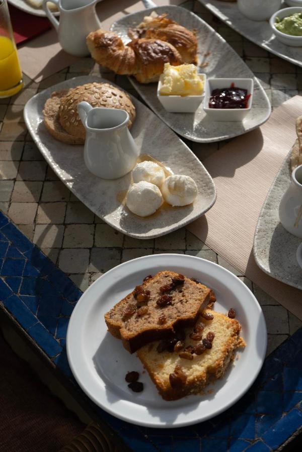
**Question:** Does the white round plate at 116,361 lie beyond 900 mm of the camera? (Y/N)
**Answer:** N

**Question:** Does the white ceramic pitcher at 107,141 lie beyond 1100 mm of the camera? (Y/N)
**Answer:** N

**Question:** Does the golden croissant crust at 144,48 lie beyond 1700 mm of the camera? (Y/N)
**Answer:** N

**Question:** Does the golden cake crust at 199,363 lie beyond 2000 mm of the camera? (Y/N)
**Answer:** N

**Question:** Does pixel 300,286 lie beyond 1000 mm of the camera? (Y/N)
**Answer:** N

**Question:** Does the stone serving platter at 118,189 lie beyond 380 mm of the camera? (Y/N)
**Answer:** Y

